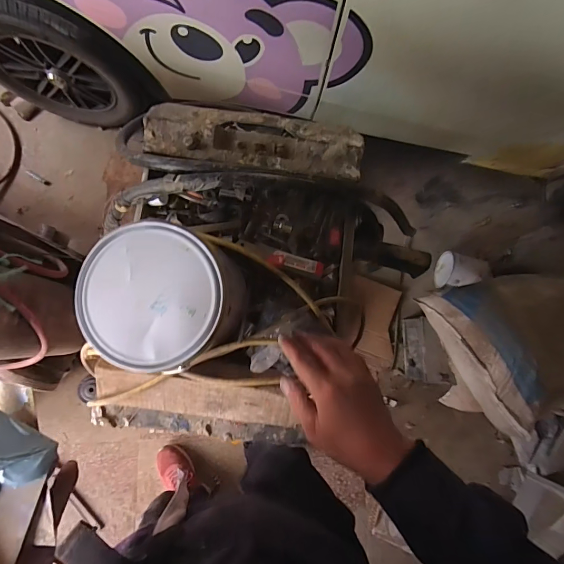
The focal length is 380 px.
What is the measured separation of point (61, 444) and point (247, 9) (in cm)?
140.3

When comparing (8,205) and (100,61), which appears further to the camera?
(8,205)

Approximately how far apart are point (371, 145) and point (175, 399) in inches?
50.55

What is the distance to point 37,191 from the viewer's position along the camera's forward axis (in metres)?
1.372

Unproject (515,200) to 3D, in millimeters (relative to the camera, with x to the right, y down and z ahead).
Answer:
(950, -334, 1548)

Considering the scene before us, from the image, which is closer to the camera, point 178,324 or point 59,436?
point 178,324

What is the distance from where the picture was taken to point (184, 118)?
1.798 feet

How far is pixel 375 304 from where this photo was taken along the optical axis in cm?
141.0

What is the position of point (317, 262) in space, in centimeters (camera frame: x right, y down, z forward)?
(5.3, -3.0, 57.0)

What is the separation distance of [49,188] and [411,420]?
1560mm

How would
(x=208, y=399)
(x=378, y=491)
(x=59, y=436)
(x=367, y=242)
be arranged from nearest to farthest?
(x=378, y=491), (x=208, y=399), (x=367, y=242), (x=59, y=436)

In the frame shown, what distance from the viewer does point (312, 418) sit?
421 mm

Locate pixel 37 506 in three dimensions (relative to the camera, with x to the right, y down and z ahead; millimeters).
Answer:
(-177, 162, 274)

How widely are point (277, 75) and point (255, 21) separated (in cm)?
17.5

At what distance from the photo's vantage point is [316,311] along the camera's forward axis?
0.514 meters

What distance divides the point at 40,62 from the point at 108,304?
1163 millimetres

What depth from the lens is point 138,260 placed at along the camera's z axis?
0.395 metres

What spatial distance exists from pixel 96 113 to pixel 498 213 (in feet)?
5.192

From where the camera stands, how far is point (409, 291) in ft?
4.785

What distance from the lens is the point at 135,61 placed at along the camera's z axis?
1085 millimetres

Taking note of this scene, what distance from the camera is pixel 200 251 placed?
0.391m

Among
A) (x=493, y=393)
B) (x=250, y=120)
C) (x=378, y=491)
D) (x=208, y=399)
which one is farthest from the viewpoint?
(x=493, y=393)
